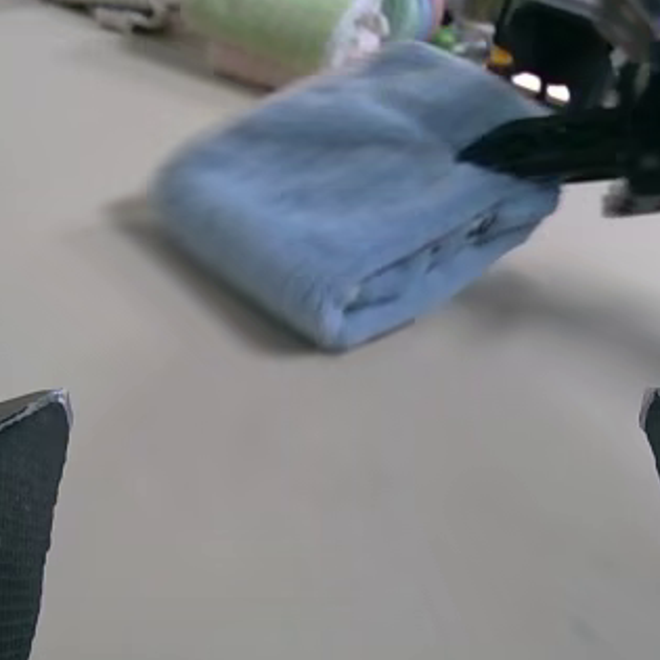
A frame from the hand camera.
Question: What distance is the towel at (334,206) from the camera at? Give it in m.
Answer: 0.331

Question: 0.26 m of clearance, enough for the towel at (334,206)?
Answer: Yes

